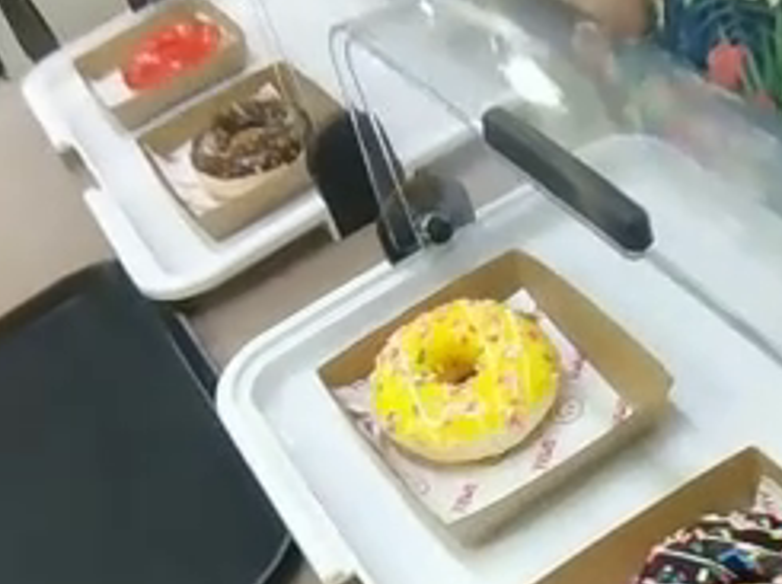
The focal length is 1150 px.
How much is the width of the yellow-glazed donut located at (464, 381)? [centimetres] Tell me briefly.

The yellow-glazed donut located at (464, 381) is roughly 9.3 cm across.

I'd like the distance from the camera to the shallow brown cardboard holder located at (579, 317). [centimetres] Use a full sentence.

Seen from the camera, the shallow brown cardboard holder located at (579, 317) lies at a depth of 57.6 cm.

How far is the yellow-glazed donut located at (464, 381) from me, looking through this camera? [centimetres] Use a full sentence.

The depth of the yellow-glazed donut located at (464, 381) is 58.2 cm.

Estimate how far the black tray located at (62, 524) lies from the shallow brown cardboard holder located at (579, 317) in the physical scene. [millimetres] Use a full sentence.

The shallow brown cardboard holder located at (579, 317) and the black tray located at (62, 524) sit about 309 mm from each other.

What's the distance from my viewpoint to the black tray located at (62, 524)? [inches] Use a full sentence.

The camera sees the black tray located at (62, 524) at a depth of 24.2 in.

